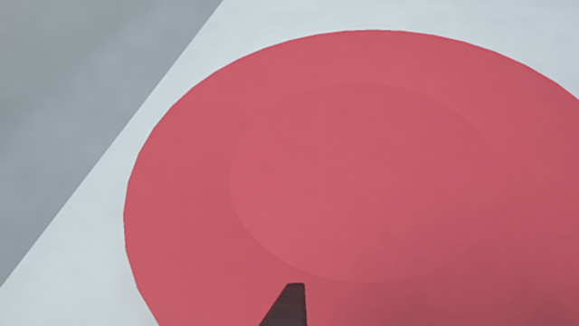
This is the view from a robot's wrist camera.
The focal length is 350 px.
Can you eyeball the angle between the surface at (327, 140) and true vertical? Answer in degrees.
90

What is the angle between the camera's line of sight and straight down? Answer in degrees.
43

